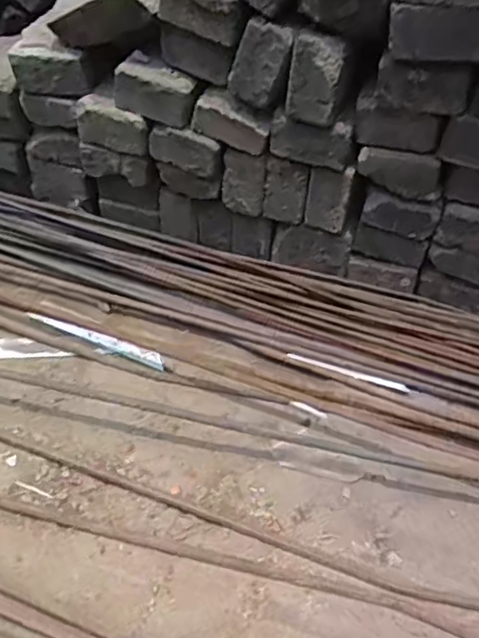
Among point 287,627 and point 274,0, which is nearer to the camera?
point 287,627

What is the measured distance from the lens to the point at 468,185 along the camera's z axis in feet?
2.403

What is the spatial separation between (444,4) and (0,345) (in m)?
0.685

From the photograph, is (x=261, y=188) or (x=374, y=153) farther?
(x=261, y=188)

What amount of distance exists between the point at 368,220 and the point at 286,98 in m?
0.209

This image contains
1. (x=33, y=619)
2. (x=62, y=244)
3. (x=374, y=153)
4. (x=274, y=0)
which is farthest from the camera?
(x=62, y=244)

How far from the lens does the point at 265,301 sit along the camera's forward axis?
866 mm

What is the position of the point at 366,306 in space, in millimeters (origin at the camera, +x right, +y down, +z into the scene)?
(186, -19, 861)

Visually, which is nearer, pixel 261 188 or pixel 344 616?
pixel 344 616

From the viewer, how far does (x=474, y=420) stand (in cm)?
76.2

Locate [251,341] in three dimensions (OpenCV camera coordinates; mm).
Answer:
(18, 32, 835)

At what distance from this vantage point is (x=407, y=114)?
27.87 inches

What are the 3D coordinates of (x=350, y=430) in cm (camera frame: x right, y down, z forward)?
(14.1, 14.1, 75.1)

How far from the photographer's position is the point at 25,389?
2.553 feet

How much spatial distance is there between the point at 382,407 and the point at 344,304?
173mm

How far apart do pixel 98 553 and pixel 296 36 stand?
613 millimetres

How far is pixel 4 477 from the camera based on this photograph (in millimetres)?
697

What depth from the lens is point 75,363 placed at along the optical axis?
2.657 ft

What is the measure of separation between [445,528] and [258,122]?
1.797ft

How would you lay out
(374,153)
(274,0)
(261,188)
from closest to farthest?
(274,0)
(374,153)
(261,188)

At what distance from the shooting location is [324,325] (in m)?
0.849

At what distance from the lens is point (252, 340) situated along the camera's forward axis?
835 mm

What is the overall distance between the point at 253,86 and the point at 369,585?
595 millimetres
